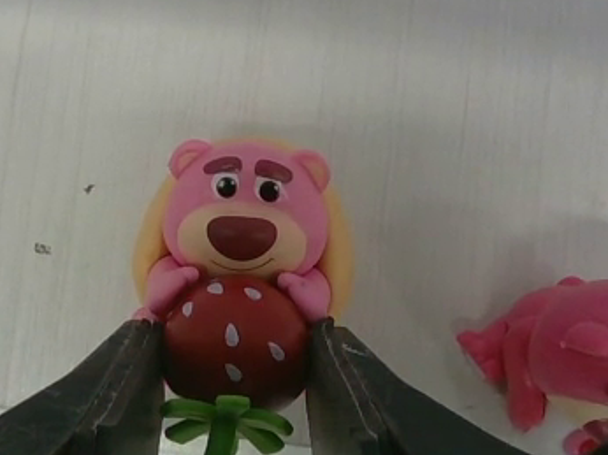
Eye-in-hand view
Prompt: How wide is the salmon-red round figurine at pixel (236, 336), so I know how far to open the claw? Tell me briefly.
Response: The width of the salmon-red round figurine at pixel (236, 336) is 27 mm.

